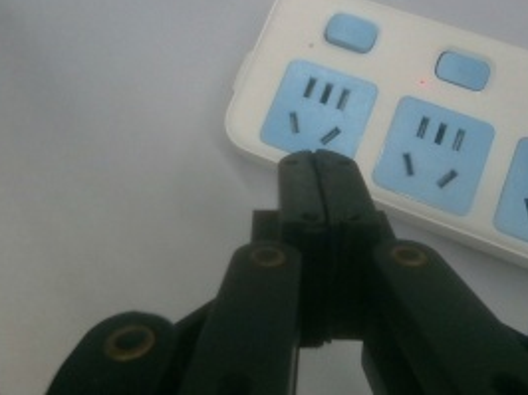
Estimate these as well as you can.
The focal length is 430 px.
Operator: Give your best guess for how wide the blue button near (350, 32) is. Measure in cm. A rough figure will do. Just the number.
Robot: 2
